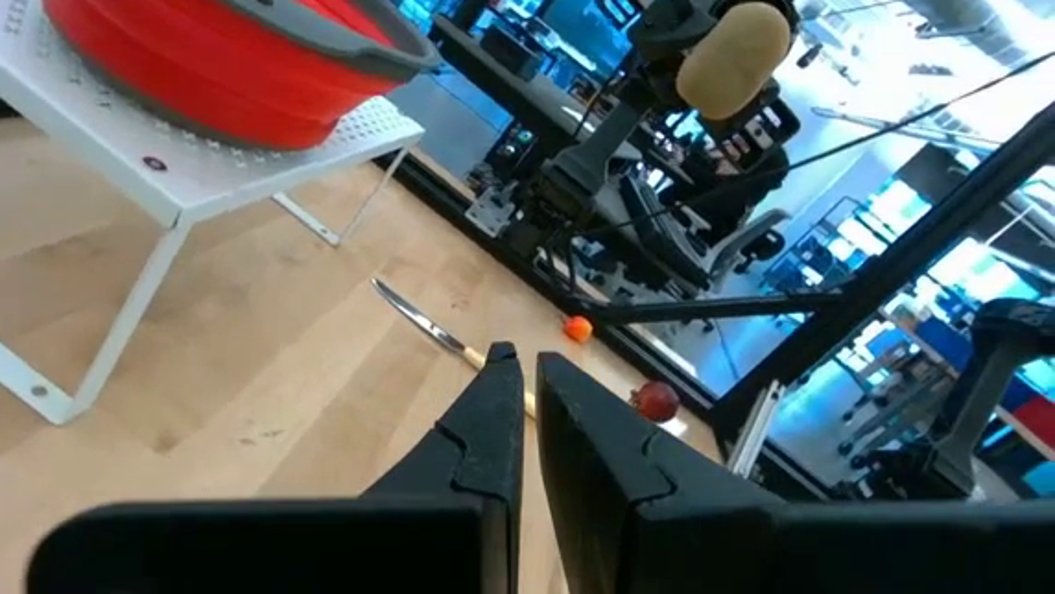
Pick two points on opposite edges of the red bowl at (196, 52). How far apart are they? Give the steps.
Real size: about 17.6 cm
Opposite edges: (67, 39), (426, 39)
Size in pixels = 426 - 67 = 359 px
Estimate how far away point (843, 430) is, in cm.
458.9
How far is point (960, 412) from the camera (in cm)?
76.0
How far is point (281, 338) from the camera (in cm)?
41.7
